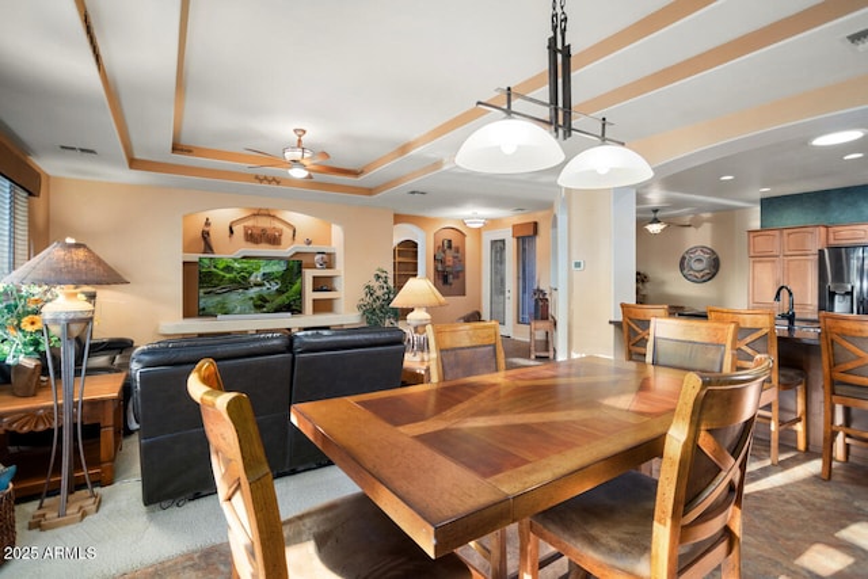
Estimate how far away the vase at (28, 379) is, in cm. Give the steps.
Opposite edges: (26, 357), (26, 397)
True size: about 21.5 cm
Size in pixels = 397 - 357 = 40 px
Focal length: about 420 px
Depth = focal length * true size / size in pixels = 420 * 21.5 / 40 = 225.8 cm
